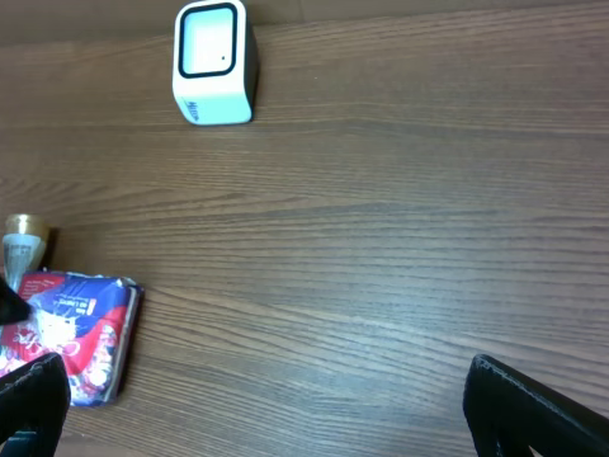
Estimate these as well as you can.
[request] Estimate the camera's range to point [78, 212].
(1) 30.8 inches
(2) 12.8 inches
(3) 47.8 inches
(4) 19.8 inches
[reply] 4
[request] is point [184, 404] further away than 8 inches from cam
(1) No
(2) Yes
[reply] 2
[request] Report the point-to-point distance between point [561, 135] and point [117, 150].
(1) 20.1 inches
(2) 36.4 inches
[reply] 1
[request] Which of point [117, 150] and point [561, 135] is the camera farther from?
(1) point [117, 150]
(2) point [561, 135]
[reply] 1
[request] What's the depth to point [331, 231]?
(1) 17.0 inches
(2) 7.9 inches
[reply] 1
